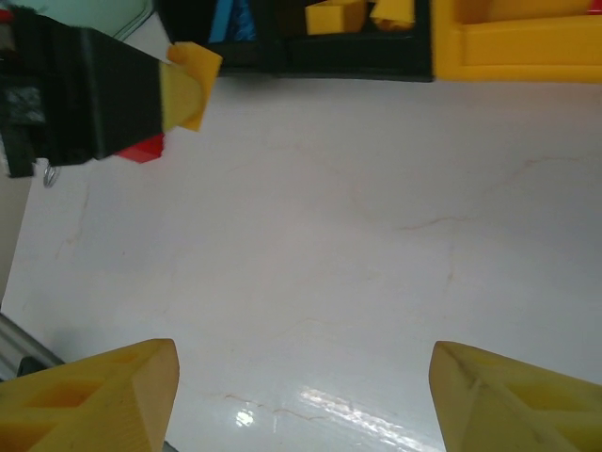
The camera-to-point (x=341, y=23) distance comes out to 25.7 cm.
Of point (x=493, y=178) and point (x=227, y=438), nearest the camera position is point (x=493, y=178).
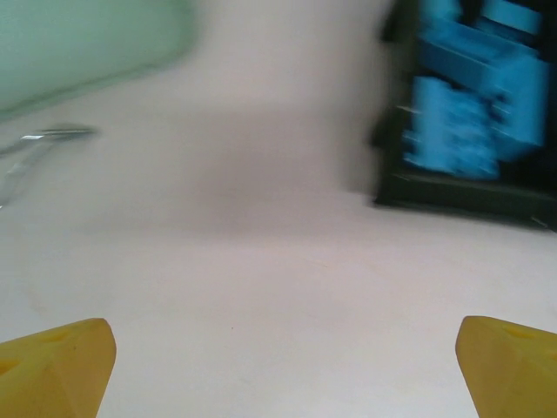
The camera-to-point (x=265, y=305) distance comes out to 22.3 cm.
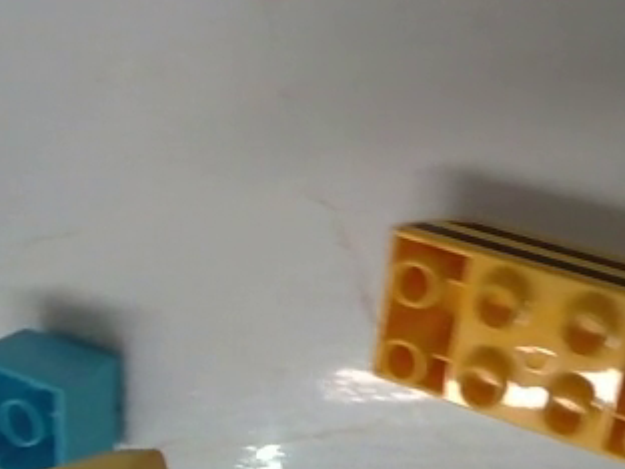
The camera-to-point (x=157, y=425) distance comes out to 21.9 cm.
